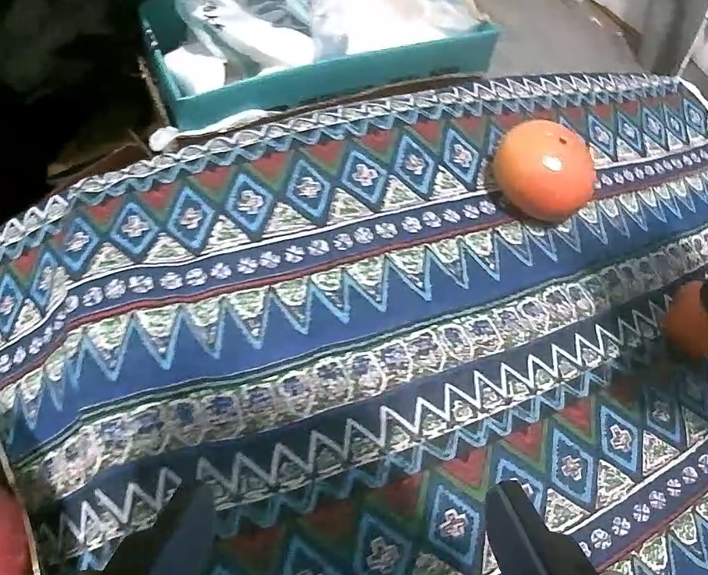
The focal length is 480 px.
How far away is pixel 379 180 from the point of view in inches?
11.75

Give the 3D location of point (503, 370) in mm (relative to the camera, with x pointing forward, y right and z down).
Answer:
(244, 80, 43)

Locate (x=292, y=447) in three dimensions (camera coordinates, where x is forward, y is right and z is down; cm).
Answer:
(20.6, -2.8, 7.2)

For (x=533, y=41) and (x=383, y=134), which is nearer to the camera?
(x=383, y=134)

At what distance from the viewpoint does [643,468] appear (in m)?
0.210

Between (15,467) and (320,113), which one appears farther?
(320,113)

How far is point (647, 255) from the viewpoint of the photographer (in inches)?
11.70

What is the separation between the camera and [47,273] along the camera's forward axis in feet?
0.823

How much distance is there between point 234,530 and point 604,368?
0.218 meters

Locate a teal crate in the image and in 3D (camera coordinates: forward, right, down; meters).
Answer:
[336,62], at (0.407, -0.016, -0.209)

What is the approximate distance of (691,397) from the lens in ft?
0.772

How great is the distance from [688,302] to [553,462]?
13.2 cm

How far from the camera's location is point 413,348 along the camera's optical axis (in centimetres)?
24.6

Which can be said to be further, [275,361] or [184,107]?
[184,107]

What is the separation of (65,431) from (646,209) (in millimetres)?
413

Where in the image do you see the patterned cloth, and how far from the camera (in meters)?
[351, 343], 0.243 meters

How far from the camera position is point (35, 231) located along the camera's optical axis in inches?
10.45

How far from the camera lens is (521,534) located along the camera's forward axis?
0.277 feet

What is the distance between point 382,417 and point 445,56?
39.5cm
